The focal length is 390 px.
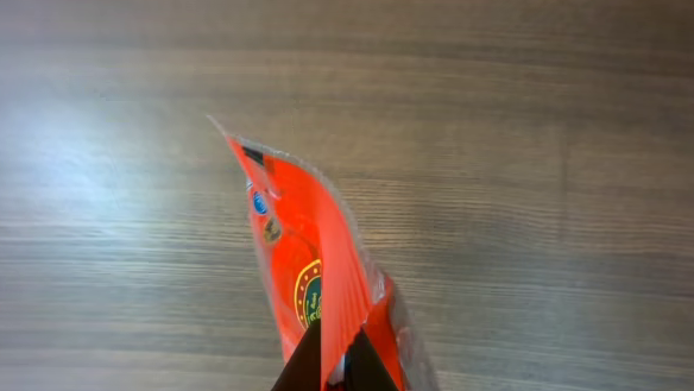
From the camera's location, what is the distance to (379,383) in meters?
0.06

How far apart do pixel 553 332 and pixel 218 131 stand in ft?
0.96

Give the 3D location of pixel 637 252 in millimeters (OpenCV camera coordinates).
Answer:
(219, 43, 295)

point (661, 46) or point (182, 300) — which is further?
point (661, 46)

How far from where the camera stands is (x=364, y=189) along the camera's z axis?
293 mm

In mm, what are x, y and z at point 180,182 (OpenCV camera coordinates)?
(-127, -10, 288)

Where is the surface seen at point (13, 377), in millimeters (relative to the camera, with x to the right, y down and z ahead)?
(-238, 130, 266)

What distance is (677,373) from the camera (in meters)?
0.28

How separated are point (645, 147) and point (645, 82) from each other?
5.4cm

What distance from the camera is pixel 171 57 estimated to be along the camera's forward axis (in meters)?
0.30

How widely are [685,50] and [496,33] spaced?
154 millimetres

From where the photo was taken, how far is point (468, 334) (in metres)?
0.28

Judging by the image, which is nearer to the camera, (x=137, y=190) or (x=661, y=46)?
(x=137, y=190)

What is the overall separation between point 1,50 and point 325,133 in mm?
267

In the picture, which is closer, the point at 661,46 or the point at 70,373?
the point at 70,373

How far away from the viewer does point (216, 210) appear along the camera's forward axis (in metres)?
0.29

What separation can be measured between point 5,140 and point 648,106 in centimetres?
50.4

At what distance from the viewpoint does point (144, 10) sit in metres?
0.30

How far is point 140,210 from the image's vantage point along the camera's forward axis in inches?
11.18

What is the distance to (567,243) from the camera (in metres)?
0.29

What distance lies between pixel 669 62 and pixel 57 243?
498 mm
